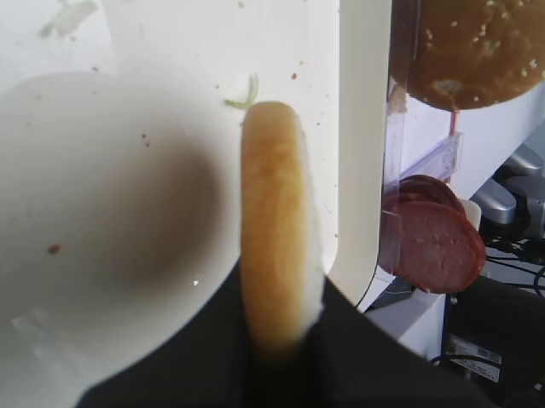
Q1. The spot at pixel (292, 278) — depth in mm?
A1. Roughly 76 millimetres.

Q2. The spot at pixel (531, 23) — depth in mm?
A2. Roughly 180 millimetres.

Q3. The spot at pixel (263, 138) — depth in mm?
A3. Roughly 84 millimetres.

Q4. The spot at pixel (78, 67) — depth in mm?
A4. Roughly 118 millimetres.

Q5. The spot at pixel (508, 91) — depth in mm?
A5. Roughly 203 millimetres.

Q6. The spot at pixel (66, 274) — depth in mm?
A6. Roughly 134 millimetres.

